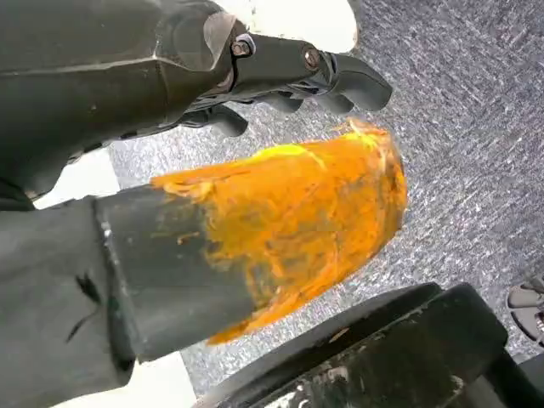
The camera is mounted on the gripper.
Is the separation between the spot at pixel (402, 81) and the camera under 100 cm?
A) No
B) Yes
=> B)
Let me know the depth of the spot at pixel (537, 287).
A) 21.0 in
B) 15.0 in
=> B)
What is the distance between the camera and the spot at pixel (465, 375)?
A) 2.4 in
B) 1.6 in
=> A)
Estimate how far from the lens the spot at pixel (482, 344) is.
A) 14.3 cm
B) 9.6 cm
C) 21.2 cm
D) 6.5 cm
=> D)
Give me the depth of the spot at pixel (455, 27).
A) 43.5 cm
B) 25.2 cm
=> A)
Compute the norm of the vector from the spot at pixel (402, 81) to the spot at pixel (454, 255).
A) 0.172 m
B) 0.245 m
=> B)
